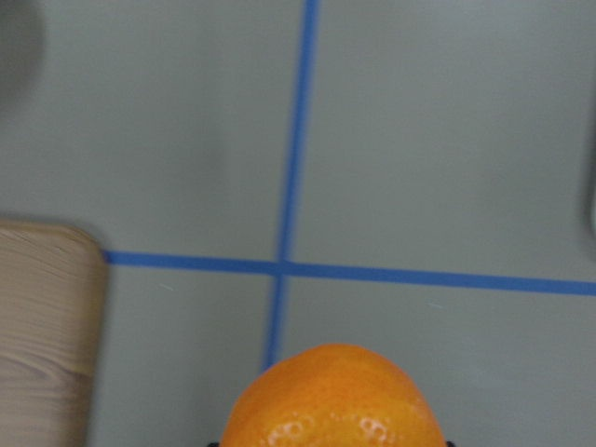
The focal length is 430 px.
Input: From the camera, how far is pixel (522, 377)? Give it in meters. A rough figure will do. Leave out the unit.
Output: 0.31
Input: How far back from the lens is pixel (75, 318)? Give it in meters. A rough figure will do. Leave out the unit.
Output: 0.29
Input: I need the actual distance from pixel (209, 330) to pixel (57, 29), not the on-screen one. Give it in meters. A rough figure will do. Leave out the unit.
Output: 0.23
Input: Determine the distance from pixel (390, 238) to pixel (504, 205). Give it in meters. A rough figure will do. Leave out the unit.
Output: 0.08
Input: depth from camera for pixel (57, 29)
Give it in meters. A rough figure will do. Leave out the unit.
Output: 0.29
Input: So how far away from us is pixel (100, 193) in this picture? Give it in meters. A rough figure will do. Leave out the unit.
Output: 0.30
